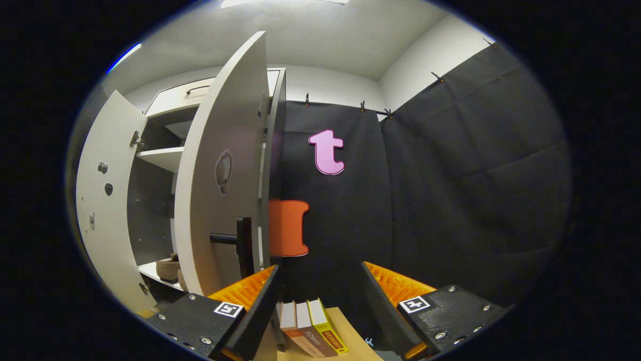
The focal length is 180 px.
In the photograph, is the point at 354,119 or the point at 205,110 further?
the point at 354,119

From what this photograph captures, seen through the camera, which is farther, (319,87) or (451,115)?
(319,87)

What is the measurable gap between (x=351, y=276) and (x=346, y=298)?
0.155 m

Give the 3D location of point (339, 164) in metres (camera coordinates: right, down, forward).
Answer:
(0.101, -0.096, 0.911)

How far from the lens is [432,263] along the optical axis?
1.824 feet

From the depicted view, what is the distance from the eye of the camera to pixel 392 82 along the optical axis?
158.4 centimetres

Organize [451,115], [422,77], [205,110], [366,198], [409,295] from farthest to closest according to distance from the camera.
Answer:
[422,77]
[366,198]
[451,115]
[205,110]
[409,295]

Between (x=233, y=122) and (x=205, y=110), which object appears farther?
(x=233, y=122)

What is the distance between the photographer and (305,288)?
0.703m

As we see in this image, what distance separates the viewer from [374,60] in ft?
5.032

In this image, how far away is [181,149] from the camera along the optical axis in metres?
0.362

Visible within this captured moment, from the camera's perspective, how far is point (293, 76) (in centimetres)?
164.7

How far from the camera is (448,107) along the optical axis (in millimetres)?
571

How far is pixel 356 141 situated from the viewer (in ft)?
3.220

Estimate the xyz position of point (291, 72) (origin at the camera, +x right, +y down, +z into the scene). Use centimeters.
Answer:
(-34.7, -151.2, 167.4)

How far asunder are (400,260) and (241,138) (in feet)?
3.023

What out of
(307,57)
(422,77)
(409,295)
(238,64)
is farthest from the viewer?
(307,57)

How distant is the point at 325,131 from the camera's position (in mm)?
967

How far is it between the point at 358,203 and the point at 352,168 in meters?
0.215

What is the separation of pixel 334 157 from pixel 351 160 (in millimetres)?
94

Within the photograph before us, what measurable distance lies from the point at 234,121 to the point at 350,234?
76.8 cm

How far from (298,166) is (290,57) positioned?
68.80 inches

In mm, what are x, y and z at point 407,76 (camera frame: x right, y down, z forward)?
(935, -1267, 1329)
